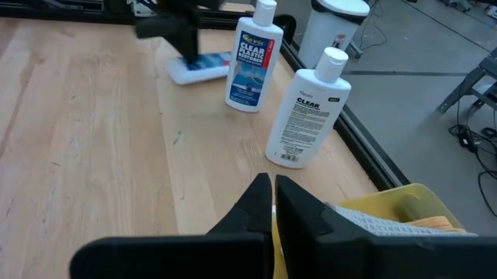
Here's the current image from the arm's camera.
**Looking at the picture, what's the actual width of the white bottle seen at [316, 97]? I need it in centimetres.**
7.0 centimetres.

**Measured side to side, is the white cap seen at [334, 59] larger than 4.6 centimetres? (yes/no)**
No.

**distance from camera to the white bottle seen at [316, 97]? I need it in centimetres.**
28.9 centimetres.

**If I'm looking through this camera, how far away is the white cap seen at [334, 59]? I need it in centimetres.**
25.7 centimetres.

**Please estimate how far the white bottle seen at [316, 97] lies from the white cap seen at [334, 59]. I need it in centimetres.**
4.7 centimetres.

